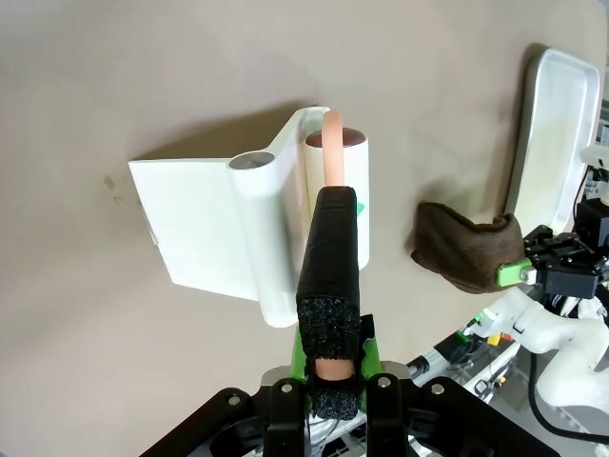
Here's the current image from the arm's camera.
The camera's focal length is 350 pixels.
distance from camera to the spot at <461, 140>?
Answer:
The camera is 13.4 inches from the spot at <461, 140>.
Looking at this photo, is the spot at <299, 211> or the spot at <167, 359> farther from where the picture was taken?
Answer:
The spot at <167, 359> is further away.
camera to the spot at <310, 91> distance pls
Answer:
9.4 inches or so.
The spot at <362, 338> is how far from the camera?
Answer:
Close to 5.0 inches.
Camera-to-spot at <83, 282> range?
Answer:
The depth is 8.7 inches.
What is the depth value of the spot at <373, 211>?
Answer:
12.8 inches or so.
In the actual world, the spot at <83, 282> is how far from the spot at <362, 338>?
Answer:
My estimate is 8.3 inches.
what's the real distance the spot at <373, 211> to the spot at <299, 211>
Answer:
Approximately 5.7 inches.
